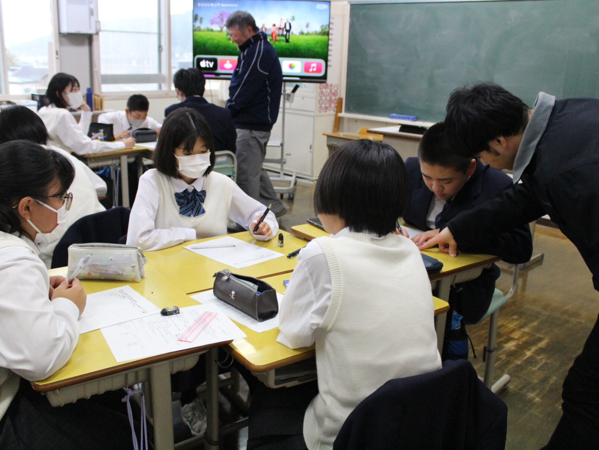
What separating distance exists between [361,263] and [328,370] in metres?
0.27

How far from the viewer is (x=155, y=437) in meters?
1.41

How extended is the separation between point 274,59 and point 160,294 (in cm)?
323

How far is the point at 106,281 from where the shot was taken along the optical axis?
1732 millimetres

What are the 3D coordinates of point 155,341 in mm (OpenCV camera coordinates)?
(-372, 299, 1353)

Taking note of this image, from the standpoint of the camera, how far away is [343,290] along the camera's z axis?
1.20m

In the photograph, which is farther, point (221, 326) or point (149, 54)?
point (149, 54)

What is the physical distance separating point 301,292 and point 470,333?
6.78 ft

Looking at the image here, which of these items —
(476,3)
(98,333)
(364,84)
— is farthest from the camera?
(364,84)

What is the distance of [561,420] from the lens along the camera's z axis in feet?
5.89

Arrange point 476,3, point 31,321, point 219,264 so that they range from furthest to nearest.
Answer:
point 476,3, point 219,264, point 31,321

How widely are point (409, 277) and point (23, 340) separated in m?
0.90

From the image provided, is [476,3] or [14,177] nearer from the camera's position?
[14,177]

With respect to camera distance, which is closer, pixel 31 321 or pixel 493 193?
pixel 31 321

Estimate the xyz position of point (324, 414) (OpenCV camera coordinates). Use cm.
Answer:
(6, 45, 125)

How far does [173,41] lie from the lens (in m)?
6.90

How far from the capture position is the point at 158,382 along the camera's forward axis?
1.35 m

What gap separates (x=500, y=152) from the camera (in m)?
1.67

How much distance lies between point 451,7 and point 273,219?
150 inches

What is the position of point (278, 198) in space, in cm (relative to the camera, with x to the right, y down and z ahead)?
(-22, -28, 543)

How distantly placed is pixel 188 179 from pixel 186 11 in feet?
17.4

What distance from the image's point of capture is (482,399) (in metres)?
1.22

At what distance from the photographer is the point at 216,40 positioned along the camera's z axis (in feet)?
17.7
